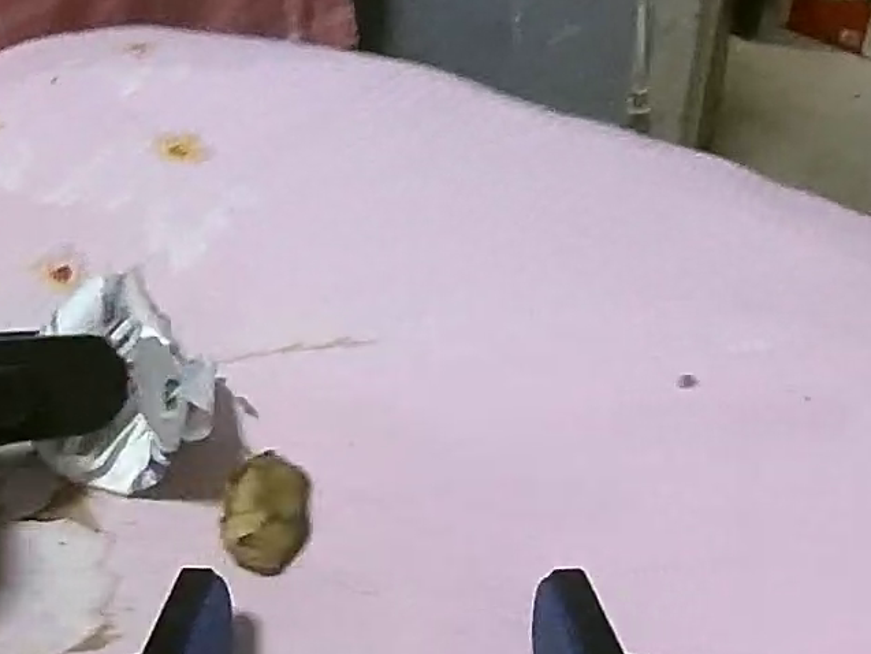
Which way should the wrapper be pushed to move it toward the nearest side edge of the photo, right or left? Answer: left
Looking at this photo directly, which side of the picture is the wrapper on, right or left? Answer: left
